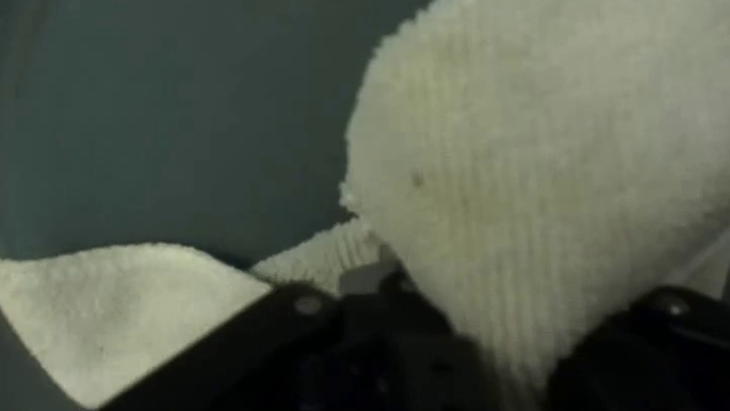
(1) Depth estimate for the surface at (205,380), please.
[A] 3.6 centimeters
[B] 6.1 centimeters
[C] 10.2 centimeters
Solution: [C]
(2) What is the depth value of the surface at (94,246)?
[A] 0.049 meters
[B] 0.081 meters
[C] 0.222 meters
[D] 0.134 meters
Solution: [C]
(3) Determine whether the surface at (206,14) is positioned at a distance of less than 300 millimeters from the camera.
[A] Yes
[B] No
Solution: [A]
